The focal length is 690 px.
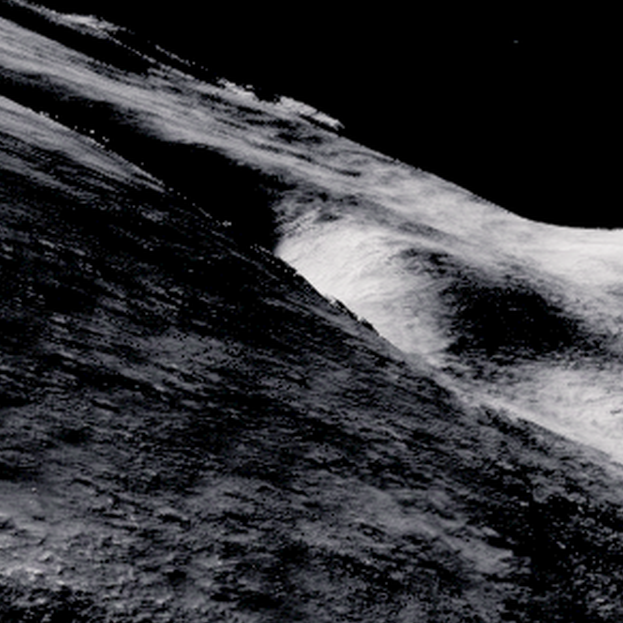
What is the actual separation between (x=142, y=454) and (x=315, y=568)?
11.6 feet

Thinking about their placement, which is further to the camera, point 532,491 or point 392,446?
point 532,491

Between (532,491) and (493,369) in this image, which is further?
(493,369)

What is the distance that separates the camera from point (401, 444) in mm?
20613

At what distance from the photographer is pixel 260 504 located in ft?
42.5

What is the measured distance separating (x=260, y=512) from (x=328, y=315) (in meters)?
18.7

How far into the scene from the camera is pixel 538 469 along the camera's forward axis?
87.5 feet

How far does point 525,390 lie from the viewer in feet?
231

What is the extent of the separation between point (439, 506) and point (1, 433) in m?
11.3

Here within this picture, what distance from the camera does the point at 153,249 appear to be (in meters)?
23.6

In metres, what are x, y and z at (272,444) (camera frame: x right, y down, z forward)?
(-0.78, 2.95, 15.69)

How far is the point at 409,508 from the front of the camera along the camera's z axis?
55.2 feet

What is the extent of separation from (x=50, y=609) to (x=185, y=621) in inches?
68.5

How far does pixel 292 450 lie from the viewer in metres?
16.0

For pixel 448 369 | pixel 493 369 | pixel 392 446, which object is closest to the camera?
pixel 392 446

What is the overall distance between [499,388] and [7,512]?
62.7 metres

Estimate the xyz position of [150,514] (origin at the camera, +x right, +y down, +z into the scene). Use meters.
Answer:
(-2.36, 3.04, 10.81)

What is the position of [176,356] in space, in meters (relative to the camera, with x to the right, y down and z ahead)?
(-3.18, 1.07, 17.08)

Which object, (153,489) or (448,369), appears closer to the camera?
(153,489)

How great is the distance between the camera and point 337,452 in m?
17.4

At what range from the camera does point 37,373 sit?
1280cm

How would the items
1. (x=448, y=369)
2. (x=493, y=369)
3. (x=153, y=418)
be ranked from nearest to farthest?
(x=153, y=418), (x=448, y=369), (x=493, y=369)

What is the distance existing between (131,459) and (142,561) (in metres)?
2.51
